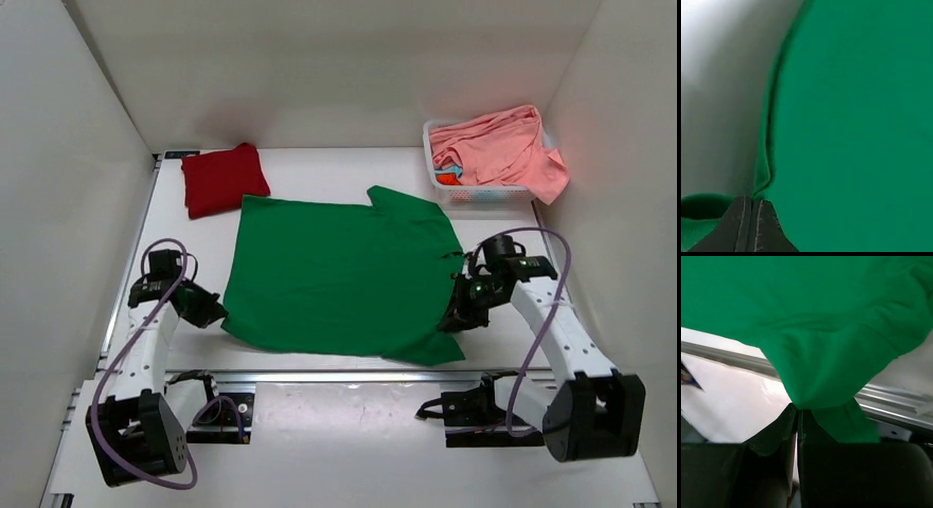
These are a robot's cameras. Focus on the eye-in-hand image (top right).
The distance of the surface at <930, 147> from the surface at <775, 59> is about six inches.
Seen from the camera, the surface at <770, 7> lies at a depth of seven inches.
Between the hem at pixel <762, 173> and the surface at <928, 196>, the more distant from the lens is the surface at <928, 196>.
